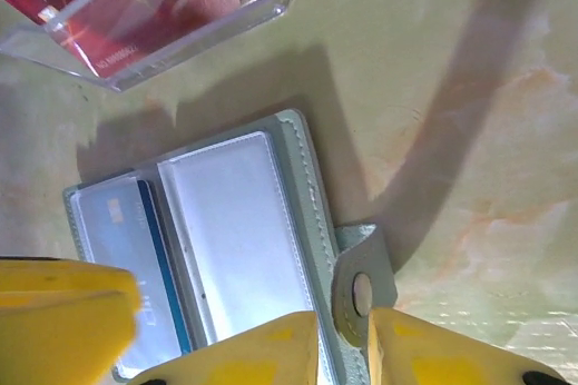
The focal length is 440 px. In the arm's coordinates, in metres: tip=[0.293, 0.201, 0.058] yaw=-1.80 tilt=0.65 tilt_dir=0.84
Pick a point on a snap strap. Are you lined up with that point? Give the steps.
Snap strap: pixel (358, 288)
Spot straight below the gripper: (365, 312)
Offset right in the picture ≈ -0.006 m
Offset up in the picture ≈ 0.003 m
Picture right, in the arm's axes = (cos(yaw), sin(yaw)) = (cos(-1.80), sin(-1.80)) = (-0.227, -0.974)
Picture up, in the arm's axes = (-sin(yaw), cos(yaw)) = (0.974, -0.227)
Move = offset right × picture right + offset up × picture up = -0.006 × (-0.227, -0.974) + 0.003 × (0.974, -0.227) = (0.004, 0.005) m
New position = tip + move = (0.293, 0.201) + (0.004, 0.005) = (0.297, 0.206) m
Length of the move = √(0.004² + 0.005²) = 0.006 m
Lined up (within 0.02 m)? 0.006 < 0.02, so yes
